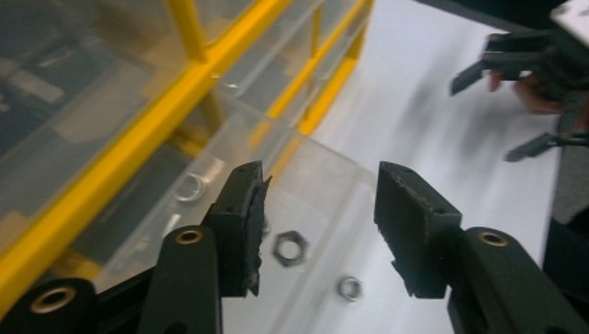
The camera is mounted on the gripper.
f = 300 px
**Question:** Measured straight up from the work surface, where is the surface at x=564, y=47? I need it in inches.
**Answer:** 5.0in.

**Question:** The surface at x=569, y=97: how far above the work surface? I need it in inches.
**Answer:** 4.3in.

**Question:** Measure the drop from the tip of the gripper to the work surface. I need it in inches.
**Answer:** 8.5in.

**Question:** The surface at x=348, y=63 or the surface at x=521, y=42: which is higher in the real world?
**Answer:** The surface at x=521, y=42.

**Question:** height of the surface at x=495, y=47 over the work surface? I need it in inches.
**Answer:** 3.8in.

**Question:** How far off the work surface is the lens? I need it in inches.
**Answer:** 12.6in.

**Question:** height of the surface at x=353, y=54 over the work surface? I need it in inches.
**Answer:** 1.2in.

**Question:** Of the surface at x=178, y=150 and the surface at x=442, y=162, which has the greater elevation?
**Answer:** The surface at x=178, y=150.

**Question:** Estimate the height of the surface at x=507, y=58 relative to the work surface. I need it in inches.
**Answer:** 3.9in.

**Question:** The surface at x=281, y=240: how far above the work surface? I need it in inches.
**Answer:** 0.0in.

